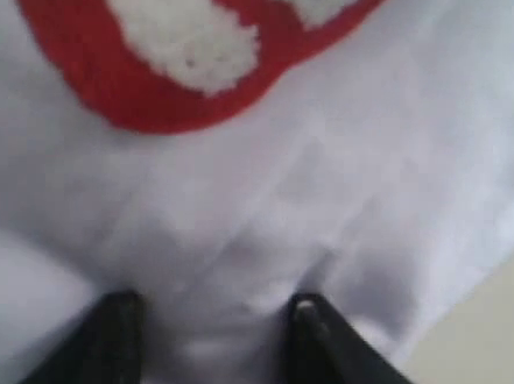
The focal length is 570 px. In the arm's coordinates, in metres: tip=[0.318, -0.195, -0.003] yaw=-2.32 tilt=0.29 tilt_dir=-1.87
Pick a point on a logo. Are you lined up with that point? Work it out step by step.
Logo: pixel (143, 83)
Going straight down, the gripper lands at: (218, 337)
Offset right in the image ≈ -0.017 m
Offset up in the image ≈ 0.054 m
Image right, in the arm's axes = (cos(yaw), sin(yaw)) = (cos(-2.32), sin(-2.32)) = (-0.681, -0.732)
Image up, in the arm's axes = (-sin(yaw), cos(yaw)) = (0.732, -0.681)
Move = offset right · image right + offset up · image up = -0.017 · (-0.681, -0.732) + 0.054 · (0.732, -0.681) = (0.051, -0.024) m
New position = tip + move = (0.318, -0.195) + (0.051, -0.024) = (0.369, -0.219) m
Distance to move = √(0.051² + (-0.024)²) = 0.056 m
Lined up (within 0.02 m)? 0.056 ≥ 0.02, so no
